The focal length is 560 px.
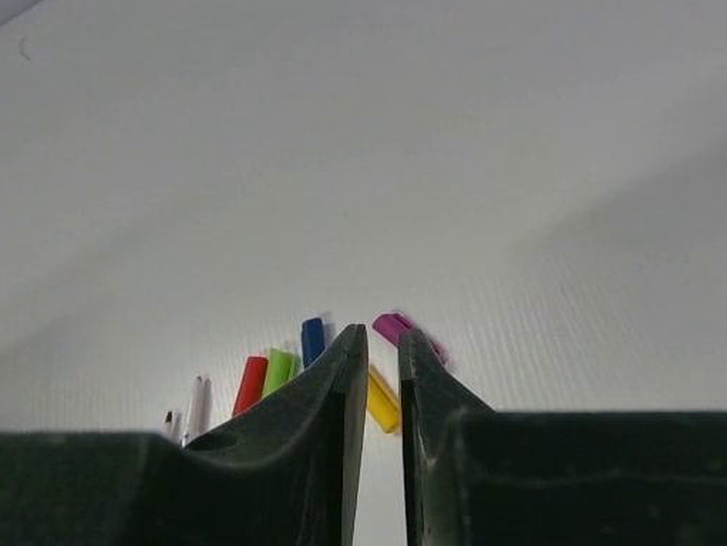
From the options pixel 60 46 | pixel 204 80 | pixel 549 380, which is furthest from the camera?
pixel 60 46

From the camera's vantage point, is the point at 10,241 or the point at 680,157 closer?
the point at 680,157

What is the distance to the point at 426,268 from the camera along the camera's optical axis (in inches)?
11.88

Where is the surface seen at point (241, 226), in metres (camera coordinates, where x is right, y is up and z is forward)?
(-0.078, 0.030, 0.365)

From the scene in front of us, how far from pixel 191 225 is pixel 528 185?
0.22 m

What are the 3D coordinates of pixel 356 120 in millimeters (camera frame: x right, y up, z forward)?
(-4, 97, 355)

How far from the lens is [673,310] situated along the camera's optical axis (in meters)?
0.24

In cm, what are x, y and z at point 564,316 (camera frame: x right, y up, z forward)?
(9.7, -2.1, 26.3)

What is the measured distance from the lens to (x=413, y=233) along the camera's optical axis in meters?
0.31

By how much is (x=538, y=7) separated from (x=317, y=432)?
0.32m

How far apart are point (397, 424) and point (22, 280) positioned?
32.5 cm

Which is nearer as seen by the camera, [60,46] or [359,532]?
[359,532]

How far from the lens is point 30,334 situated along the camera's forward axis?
0.41 meters

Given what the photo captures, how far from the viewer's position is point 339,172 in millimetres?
347

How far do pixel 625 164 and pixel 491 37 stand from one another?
0.391 ft

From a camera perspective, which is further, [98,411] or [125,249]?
[125,249]

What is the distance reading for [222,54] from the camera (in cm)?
43.0

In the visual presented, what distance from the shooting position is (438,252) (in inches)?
11.86

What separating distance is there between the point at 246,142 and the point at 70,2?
0.991 feet

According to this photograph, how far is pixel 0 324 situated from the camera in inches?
17.00

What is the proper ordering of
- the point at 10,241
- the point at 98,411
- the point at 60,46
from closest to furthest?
1. the point at 98,411
2. the point at 10,241
3. the point at 60,46

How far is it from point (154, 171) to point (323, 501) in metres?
0.38

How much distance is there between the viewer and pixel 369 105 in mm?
355
